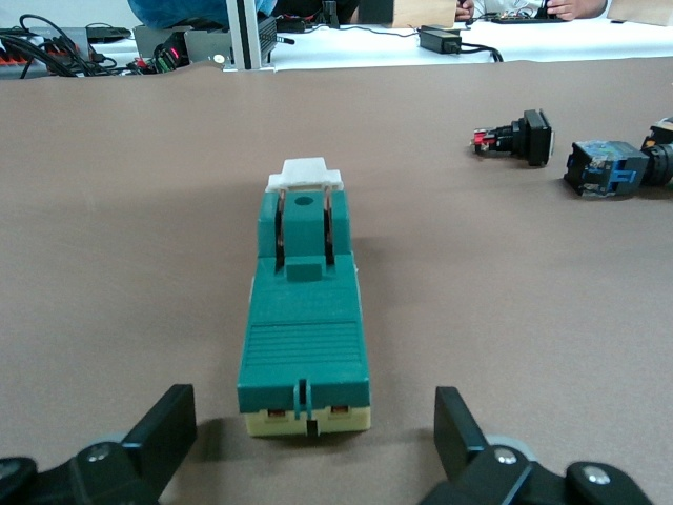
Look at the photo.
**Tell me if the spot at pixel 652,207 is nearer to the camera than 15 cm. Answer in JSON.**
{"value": false}

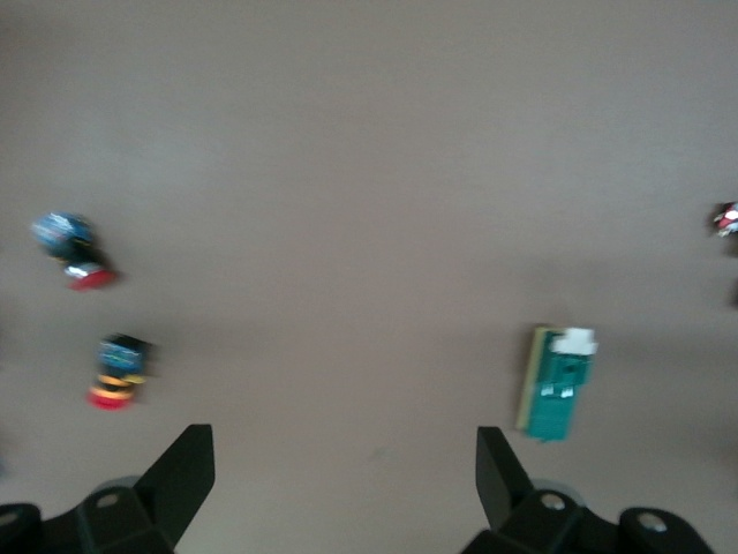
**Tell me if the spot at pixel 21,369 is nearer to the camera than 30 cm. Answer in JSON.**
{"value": false}

